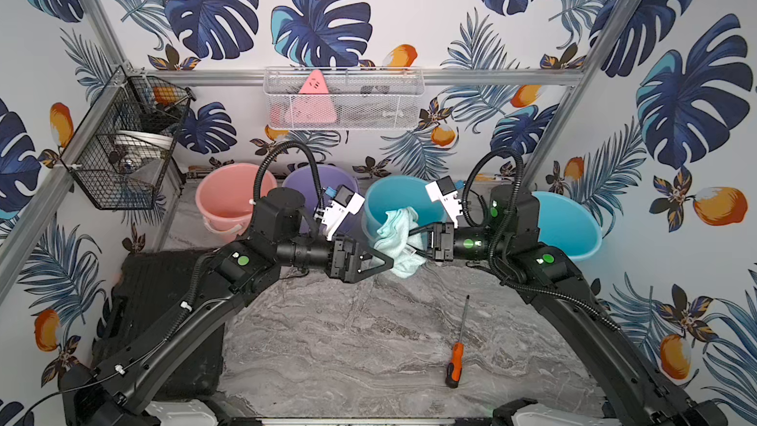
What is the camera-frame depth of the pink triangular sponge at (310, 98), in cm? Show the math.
True span ≈ 12.4 cm
Opposite edges: (310, 72), (310, 123)
Span in pixels = 123 - 72 = 51 px
Focal length ≈ 360 px
Distance from the camera = focal length × true span / span in pixels = 360 × 12.4 / 51 = 87.5 cm
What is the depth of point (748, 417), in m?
0.57
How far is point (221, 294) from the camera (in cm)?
47.5
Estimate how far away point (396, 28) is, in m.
0.87
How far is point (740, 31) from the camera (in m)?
0.60
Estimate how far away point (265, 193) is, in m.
0.53
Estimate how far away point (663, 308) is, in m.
0.73
